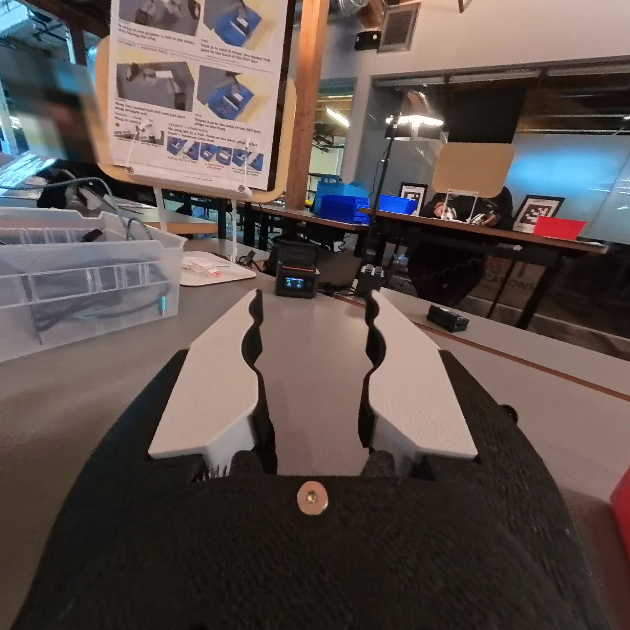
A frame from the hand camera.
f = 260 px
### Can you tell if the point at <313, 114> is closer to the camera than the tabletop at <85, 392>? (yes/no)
no

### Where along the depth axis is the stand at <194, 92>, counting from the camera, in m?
around 0.461 m

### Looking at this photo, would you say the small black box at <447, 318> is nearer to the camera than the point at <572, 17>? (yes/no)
yes

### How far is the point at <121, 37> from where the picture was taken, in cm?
around 44.0 cm

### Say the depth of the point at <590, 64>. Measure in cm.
around 247.0 cm

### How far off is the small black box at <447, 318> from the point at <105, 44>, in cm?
around 73.2 cm

